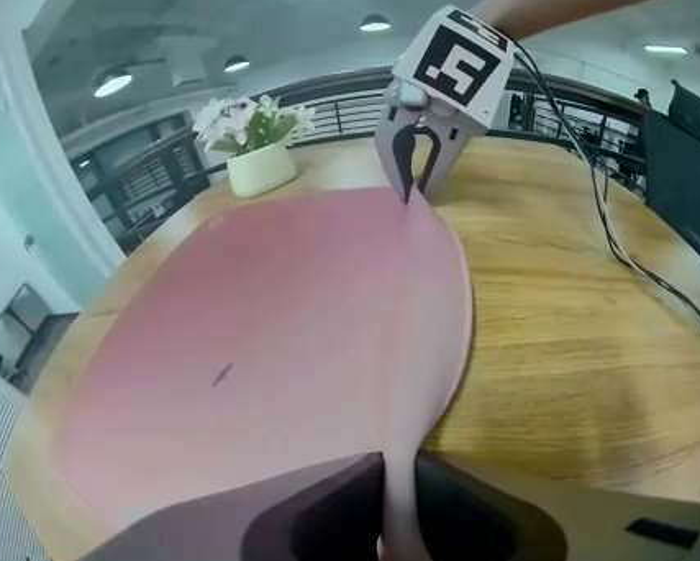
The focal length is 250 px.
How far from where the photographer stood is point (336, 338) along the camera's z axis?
15.4 cm

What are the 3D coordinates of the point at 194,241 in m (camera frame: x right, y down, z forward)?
(-0.240, -0.066, 0.369)

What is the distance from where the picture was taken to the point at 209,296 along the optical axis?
8.76 inches

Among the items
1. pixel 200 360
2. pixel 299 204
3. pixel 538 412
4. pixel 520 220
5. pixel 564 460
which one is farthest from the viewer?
pixel 299 204

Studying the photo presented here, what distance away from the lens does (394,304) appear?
0.163 m

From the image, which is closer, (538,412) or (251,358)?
(538,412)

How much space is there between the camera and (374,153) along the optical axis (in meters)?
0.586

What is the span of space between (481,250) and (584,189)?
0.343 metres

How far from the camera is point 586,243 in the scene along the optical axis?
0.208m

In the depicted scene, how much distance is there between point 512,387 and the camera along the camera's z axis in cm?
11.4

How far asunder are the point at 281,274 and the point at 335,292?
61 millimetres

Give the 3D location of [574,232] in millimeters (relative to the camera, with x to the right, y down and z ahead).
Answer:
(261, -72, 228)

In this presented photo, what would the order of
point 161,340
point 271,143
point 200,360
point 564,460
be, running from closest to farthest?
point 564,460 < point 200,360 < point 161,340 < point 271,143

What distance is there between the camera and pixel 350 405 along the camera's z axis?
0.124 m

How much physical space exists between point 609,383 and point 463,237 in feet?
0.620

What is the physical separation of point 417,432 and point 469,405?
0.115 ft

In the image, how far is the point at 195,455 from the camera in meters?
0.124

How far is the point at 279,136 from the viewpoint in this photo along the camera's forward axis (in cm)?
44.8

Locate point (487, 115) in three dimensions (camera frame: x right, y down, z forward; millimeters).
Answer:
(118, -159, 194)

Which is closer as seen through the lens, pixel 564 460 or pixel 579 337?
pixel 564 460

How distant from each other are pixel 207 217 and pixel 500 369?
0.515 metres

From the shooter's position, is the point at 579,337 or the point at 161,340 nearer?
the point at 579,337

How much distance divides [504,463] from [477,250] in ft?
0.624
